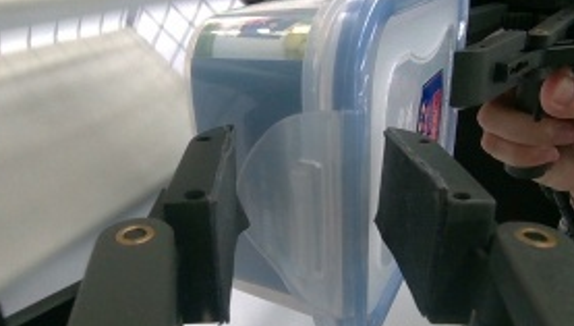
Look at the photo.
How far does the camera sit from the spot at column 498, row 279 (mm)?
71 millimeters

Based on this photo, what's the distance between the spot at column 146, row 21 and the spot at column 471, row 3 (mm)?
329 millimeters

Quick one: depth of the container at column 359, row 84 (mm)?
111 millimeters

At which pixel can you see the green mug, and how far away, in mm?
I can't find the green mug in this picture.

